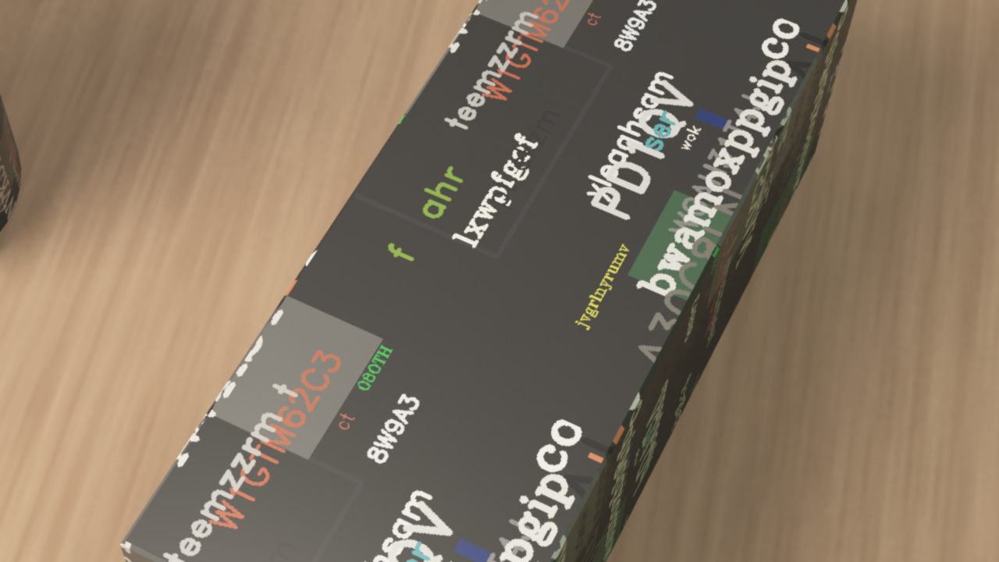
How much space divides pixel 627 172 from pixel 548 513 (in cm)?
8.1

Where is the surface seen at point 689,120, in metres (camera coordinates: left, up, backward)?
(-0.041, 0.034, -0.416)

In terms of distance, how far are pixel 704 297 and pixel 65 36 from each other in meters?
0.20

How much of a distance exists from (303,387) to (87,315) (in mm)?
111

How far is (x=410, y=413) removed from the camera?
0.38 meters

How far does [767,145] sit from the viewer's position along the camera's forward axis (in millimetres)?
413

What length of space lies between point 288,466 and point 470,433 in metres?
0.04

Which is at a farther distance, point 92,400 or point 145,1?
point 145,1

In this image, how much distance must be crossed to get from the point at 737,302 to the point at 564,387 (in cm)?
10.4

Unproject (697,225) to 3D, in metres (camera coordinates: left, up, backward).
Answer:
(-0.041, 0.011, -0.402)

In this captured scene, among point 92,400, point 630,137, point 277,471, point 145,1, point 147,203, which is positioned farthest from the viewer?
point 145,1

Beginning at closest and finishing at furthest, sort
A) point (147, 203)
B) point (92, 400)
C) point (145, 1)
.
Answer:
point (92, 400) < point (147, 203) < point (145, 1)

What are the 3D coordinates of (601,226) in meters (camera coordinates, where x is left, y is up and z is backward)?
(-0.021, 0.011, -0.401)

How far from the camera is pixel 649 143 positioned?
0.41 meters

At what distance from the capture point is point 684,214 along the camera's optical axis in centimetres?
40.3

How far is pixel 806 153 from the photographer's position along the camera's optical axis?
48.2 cm

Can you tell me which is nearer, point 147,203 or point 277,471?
point 277,471

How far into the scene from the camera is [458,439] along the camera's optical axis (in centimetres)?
37.4

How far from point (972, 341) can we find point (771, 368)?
5.0 centimetres

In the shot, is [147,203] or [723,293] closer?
[723,293]

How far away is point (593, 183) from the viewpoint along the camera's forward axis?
40.7 cm

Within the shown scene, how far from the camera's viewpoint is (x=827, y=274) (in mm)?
482

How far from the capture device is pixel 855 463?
17.88 inches
